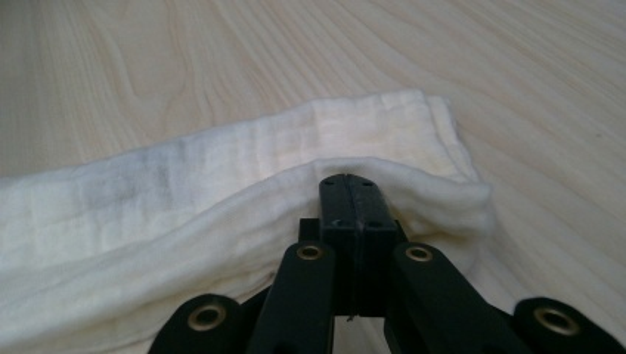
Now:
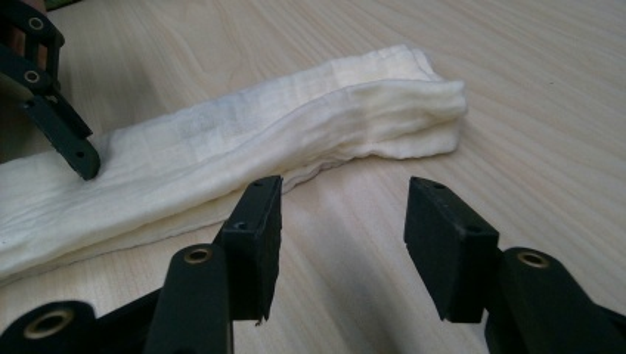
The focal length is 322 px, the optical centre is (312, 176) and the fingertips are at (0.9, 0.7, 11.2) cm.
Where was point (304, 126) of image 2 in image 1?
[242, 225]
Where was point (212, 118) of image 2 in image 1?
[133, 182]
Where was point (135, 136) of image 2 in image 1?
[19, 196]
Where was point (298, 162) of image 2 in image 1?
[235, 273]
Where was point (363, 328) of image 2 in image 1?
out of view
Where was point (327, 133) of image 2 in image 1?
[277, 236]
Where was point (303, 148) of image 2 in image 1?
[238, 257]
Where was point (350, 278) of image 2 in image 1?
out of view
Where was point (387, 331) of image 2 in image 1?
out of view
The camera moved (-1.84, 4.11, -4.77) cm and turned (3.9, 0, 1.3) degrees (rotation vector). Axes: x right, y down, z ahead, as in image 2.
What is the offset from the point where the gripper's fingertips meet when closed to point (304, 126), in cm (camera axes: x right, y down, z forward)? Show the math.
In image 1: (242, 225)
Lens distortion: small
Corrected for the turn = (242, 225) rotated by (-3.9, 0, -1.3) degrees = (242, 249)
Parallax in y = 249 - 126 = 123 px
Pixels from centre = 249 - 176 = 73 px
Depth = (focal length · move down - pixels from centre · move ahead) / parallax = (322 · 4.11 - 73 · (-4.77)) / 123 = (1323.42 - (-348.21)) / 123 = 1671.63 / 123 = 13.6 cm
Right of the camera = (x - centre x) · depth / focal length = (304 - 312) · 13.6 / 322 = -0.3 cm
Down from the camera = (y - centre y) · depth / focal length = (126 - 176) · 13.6 / 322 = -2.1 cm
From the fingertips = (right, down, depth) - fingertips = (-0.3, -2.1, 13.6) - (0.9, 0.7, 11.2) = (-1.2, -2.8, 2.4) cm
If I closed now, would that point be between the fingertips? no
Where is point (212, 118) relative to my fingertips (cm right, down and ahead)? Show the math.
In image 1: (133, 182)
Lens distortion: small
Corrected for the turn = (133, 182) rotated by (-3.9, 0, -1.3) degrees = (133, 208)
Parallax in y = 208 - 118 = 90 px
Pixels from centre = 208 - 176 = 32 px
Depth = (focal length · move down - pixels from centre · move ahead) / parallax = (322 · 4.11 - 32 · (-4.77)) / 90 = (1323.42 - (-152.64)) / 90 = 1476.06 / 90 = 16.4 cm
Right of the camera = (x - centre x) · depth / focal length = (212 - 312) · 16.4 / 322 = -5.1 cm
Down from the camera = (y - centre y) · depth / focal length = (118 - 176) · 16.4 / 322 = -3.0 cm
From the fingertips = (right, down, depth) - fingertips = (-5.1, -3.0, 16.4) - (0.9, 0.7, 11.2) = (-6.0, -3.7, 5.2) cm
If I closed now, would that point be between the fingertips? no
